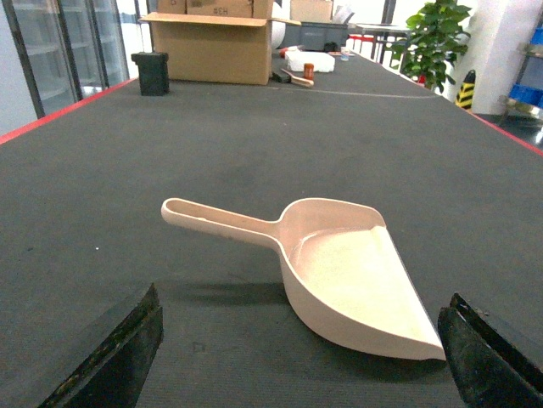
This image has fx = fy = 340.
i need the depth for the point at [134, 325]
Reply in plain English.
About 3.3 in.
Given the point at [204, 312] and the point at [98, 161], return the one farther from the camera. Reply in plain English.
The point at [98, 161] is more distant.
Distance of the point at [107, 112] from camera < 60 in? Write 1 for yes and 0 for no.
1
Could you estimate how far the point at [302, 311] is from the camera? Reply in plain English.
I'd say 13.3 in.
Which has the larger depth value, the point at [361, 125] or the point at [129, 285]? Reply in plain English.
The point at [361, 125] is the farther one.
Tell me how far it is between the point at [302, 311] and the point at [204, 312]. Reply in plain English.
Best guess: 4.1 in.
